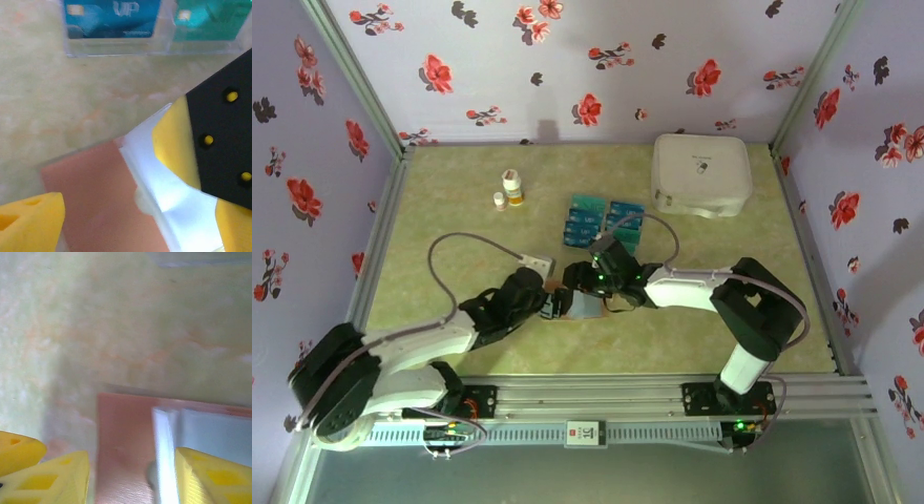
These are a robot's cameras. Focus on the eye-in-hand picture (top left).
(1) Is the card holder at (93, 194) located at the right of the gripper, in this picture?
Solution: No
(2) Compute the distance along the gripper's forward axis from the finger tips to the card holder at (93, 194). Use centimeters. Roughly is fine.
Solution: Around 4cm
